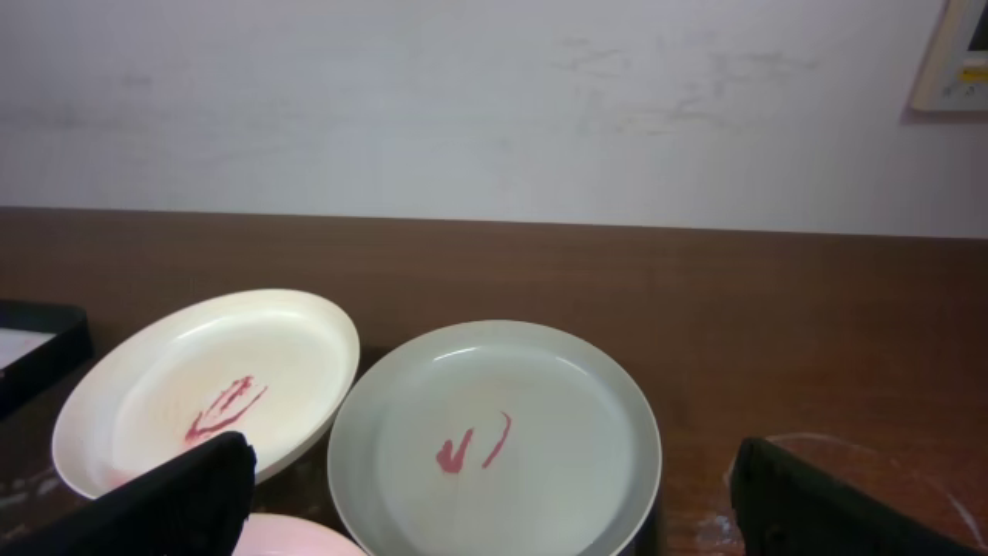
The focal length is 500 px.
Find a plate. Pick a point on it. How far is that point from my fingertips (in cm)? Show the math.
Where the fingertips would meet: pixel (488, 460), depth ≈ 9.5 cm
Plate: pixel (496, 448), depth ≈ 30.3 cm
Forward = object depth − fingertip depth = 30.3 − 9.5 = 20.8 cm
Right of the fingertips ≈ 0.4 cm
Down from the fingertips ≈ 7.0 cm
Straight-line distance = √(forward² + right² + down²) = √(20.8² + 0.4² + 7.0²) = 21.9 cm
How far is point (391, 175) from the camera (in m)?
0.63
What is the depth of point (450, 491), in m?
0.28
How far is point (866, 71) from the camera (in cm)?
51.2
